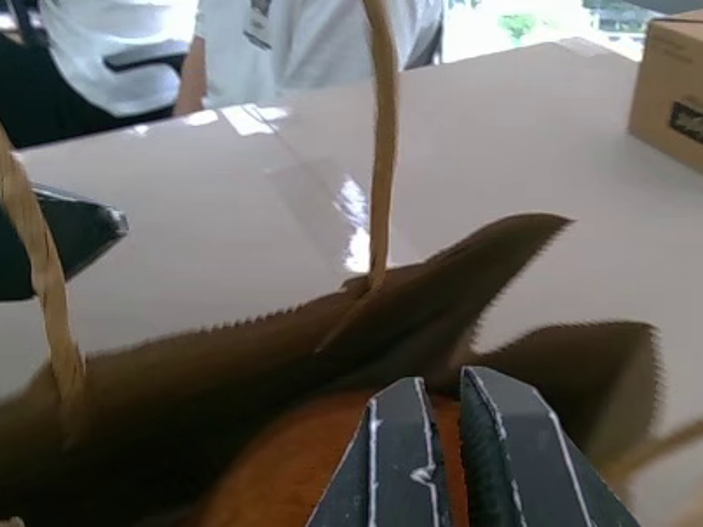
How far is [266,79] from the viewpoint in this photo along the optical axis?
92.4cm

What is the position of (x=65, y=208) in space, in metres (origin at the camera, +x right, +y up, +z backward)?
(-0.076, 0.014, -0.187)

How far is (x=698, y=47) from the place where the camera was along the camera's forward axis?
1.637 feet

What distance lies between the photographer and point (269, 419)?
0.201 meters

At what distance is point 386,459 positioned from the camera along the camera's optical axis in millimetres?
69

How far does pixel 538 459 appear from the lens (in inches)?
2.71

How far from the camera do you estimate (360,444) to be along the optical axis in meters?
0.074

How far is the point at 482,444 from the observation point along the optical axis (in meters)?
0.075

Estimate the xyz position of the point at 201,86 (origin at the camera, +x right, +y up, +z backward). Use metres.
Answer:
(-0.214, 0.252, -1.019)

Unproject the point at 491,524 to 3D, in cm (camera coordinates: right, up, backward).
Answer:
(1.4, -2.6, -6.7)

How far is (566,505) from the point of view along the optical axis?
63 millimetres

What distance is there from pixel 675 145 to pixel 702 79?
2.05 inches

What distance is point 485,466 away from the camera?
7.2cm
